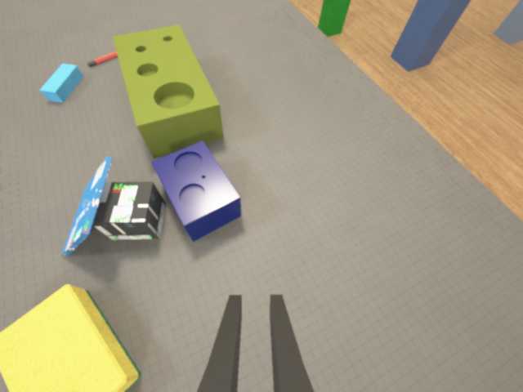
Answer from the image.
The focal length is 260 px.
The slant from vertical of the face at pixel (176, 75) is 90 degrees.
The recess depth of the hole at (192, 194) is 4 millimeters.
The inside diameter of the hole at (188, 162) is 32 millimeters.
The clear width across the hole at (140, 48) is 15 millimeters.
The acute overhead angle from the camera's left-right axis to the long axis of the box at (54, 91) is 82 degrees.
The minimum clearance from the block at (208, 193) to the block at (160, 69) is 36 millimeters.
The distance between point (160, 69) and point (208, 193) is 200 millimeters.
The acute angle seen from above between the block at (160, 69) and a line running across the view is 67 degrees.
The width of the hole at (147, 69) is 28 millimeters.
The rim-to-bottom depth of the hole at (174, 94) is 17 millimeters.
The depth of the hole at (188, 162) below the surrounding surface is 4 millimeters.
